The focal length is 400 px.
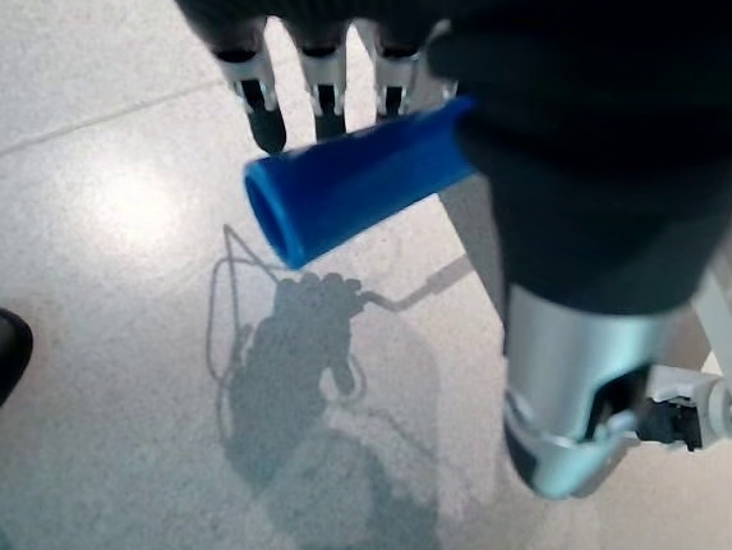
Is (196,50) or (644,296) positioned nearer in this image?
(644,296)

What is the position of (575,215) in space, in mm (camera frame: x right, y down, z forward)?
(32, -9, 61)

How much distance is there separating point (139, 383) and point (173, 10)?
0.356 metres

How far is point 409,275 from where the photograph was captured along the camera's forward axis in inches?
18.43

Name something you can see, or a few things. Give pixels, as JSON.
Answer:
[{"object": "blue handle", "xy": [357, 188]}]

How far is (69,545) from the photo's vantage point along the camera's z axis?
327mm

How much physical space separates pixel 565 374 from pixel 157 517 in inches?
15.88

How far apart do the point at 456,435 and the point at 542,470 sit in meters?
0.396

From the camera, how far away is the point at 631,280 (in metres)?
0.062

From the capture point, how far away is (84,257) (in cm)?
35.5

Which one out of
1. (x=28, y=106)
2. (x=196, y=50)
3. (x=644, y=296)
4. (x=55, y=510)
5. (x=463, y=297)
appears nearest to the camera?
(x=644, y=296)

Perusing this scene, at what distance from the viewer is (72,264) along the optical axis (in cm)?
35.1

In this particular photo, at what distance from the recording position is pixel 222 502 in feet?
1.229

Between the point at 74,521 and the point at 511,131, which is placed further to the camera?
the point at 74,521

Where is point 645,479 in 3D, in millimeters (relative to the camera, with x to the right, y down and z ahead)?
(400, 292, 557)

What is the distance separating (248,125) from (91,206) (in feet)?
0.534

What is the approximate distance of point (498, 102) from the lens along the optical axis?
0.066 meters

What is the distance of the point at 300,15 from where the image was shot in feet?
0.276
